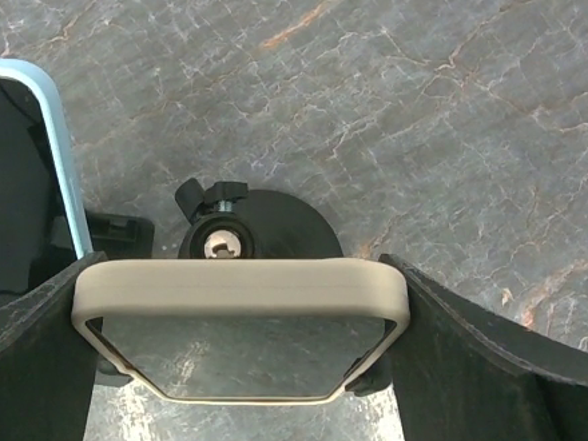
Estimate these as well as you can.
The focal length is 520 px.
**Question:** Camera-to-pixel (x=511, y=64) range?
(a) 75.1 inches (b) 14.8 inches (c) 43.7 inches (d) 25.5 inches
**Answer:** b

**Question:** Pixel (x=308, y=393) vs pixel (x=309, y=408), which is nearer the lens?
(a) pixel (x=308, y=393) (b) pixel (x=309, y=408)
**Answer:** a

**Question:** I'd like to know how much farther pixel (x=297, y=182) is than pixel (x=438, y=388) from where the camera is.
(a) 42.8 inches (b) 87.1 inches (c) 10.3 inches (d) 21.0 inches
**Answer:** c

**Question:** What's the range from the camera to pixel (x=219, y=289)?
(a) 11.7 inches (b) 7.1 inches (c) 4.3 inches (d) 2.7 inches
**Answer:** c

